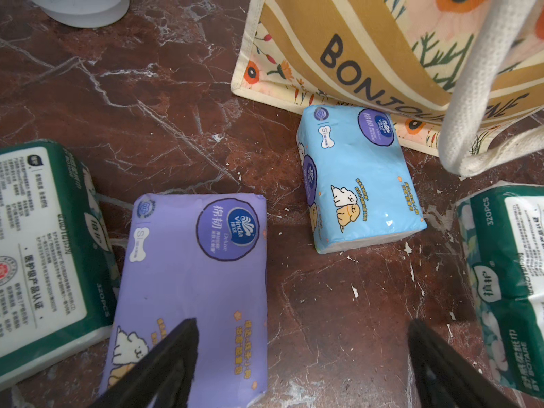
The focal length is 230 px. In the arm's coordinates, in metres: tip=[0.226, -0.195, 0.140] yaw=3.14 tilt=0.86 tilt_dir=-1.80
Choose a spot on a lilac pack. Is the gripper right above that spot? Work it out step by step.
Lilac pack: pixel (194, 269)
Going straight down, the gripper lands at: (269, 312)
Gap right in the image ≈ -0.059 m
Gap up in the image ≈ 0.029 m
Image right, in the arm's axes = (cos(yaw), sin(yaw)) = (cos(3.14), sin(3.14)) = (-1.000, 0.002)
Image up, in the arm's axes = (-sin(yaw), cos(yaw)) = (-0.002, -1.000)
Move = gap right × image right + gap up × image up = -0.059 × (-1.000, 0.002) + 0.029 × (-0.002, -1.000) = (0.059, -0.029) m
Target = tip + move = (0.226, -0.195) + (0.059, -0.029) = (0.285, -0.224) m
Distance to move = √(0.059² + (-0.029)²) = 0.066 m
Lined up (within 0.02 m)? 0.066 ≥ 0.02, so no
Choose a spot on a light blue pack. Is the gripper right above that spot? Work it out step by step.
Light blue pack: pixel (361, 197)
Going straight down, the gripper lands at: (269, 312)
Gap right in the image ≈ 0.071 m
Gap up in the image ≈ 0.089 m
Image right, in the arm's axes = (cos(yaw), sin(yaw)) = (cos(3.14), sin(3.14)) = (-1.000, 0.002)
Image up, in the arm's axes = (-sin(yaw), cos(yaw)) = (-0.002, -1.000)
Move = gap right × image right + gap up × image up = 0.071 × (-1.000, 0.002) + 0.089 × (-0.002, -1.000) = (-0.071, -0.089) m
Target = tip + move = (0.226, -0.195) + (-0.071, -0.089) = (0.155, -0.284) m
Distance to move = √((-0.071)² + (-0.089)²) = 0.114 m
Lined up (within 0.02 m)? 0.114 ≥ 0.02, so no
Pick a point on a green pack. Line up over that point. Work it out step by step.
Green pack: pixel (46, 255)
Going straight down, the gripper lands at: (269, 312)
Gap right in the image ≈ -0.147 m
Gap up in the image ≈ 0.037 m
Image right, in the arm's axes = (cos(yaw), sin(yaw)) = (cos(3.14), sin(3.14)) = (-1.000, 0.002)
Image up, in the arm's axes = (-sin(yaw), cos(yaw)) = (-0.002, -1.000)
Move = gap right × image right + gap up × image up = -0.147 × (-1.000, 0.002) + 0.037 × (-0.002, -1.000) = (0.147, -0.037) m
Target = tip + move = (0.226, -0.195) + (0.147, -0.037) = (0.373, -0.232) m
Distance to move = √(0.147² + (-0.037)²) = 0.152 m
Lined up to begin with (within 0.02 m)? 0.152 ≥ 0.02, so no
